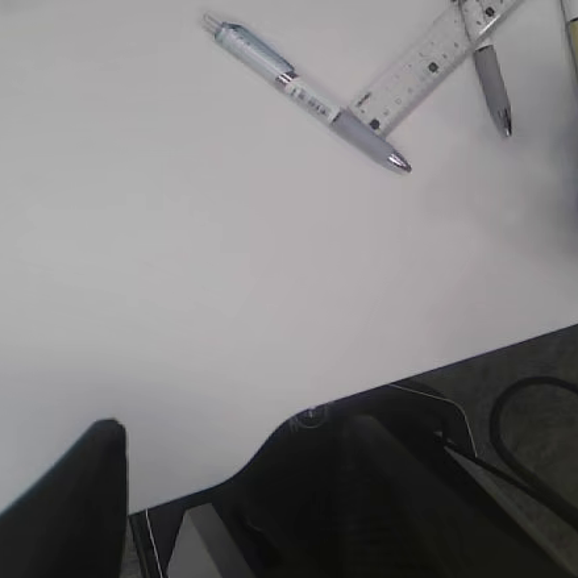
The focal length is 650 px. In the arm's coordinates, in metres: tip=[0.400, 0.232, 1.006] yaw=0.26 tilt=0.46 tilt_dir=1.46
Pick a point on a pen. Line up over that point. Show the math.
Pen: pixel (236, 38)
Going straight down, the gripper lands at: (151, 378)
Offset right in the picture ~ 0.045 m
Offset up in the picture ~ 0.193 m
Picture right, in the arm's axes = (cos(yaw), sin(yaw)) = (cos(0.26), sin(0.26)) = (0.966, 0.257)
Picture up, in the arm's axes = (-sin(yaw), cos(yaw)) = (-0.257, 0.966)
Move = offset right * picture right + offset up * picture up = 0.045 * (0.966, 0.257) + 0.193 * (-0.257, 0.966) = (-0.006, 0.198) m
Goal = tip + move = (0.400, 0.232) + (-0.006, 0.198) = (0.394, 0.430) m
Length of the move = sqrt((-0.006)**2 + 0.198**2) = 0.198 m
Lined up already (within 0.02 m)? 0.198 >= 0.02, so no
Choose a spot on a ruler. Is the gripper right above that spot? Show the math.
Ruler: pixel (382, 105)
Going straight down, the gripper lands at: (151, 378)
Offset right in the picture ~ 0.136 m
Offset up in the picture ~ 0.162 m
Picture right, in the arm's axes = (cos(yaw), sin(yaw)) = (cos(0.26), sin(0.26)) = (0.966, 0.257)
Picture up, in the arm's axes = (-sin(yaw), cos(yaw)) = (-0.257, 0.966)
Move = offset right * picture right + offset up * picture up = 0.136 * (0.966, 0.257) + 0.162 * (-0.257, 0.966) = (0.090, 0.191) m
Goal = tip + move = (0.400, 0.232) + (0.090, 0.191) = (0.490, 0.423) m
Length of the move = sqrt(0.090**2 + 0.191**2) = 0.211 m
Lined up (within 0.02 m)? 0.211 >= 0.02, so no
